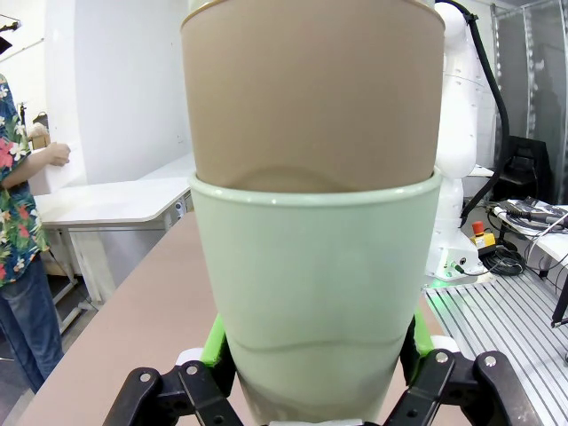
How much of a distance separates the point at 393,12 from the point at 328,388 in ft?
0.351

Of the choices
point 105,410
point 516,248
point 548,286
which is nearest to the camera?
point 105,410

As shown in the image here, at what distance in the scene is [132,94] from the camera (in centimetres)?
221.7

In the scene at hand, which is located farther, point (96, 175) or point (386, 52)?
point (96, 175)

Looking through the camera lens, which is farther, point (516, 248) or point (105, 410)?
point (516, 248)

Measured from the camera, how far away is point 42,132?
196.5cm

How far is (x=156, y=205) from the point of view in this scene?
3.823 feet

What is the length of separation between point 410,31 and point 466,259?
914 millimetres

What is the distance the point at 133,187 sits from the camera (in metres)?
1.470

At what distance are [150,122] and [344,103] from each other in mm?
2906

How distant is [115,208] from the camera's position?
3.817 feet

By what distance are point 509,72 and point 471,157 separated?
11.413 feet

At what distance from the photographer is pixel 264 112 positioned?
2.60 inches

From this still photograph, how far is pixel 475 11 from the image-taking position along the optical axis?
289.0 centimetres

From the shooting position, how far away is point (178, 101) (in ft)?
10.671

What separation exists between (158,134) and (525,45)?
4006mm

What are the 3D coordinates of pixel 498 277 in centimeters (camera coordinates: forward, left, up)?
(80.5, -63.6, -17.5)

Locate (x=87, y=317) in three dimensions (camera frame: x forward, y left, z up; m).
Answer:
(1.904, 1.403, -0.696)

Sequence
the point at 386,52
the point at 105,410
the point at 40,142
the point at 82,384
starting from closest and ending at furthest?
1. the point at 386,52
2. the point at 105,410
3. the point at 82,384
4. the point at 40,142

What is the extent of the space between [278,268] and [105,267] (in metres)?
2.198

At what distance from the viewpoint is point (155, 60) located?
8.435 ft

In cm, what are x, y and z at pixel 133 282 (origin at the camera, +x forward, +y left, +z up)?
(62.0, 32.1, -13.5)

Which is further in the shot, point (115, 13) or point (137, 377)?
point (115, 13)
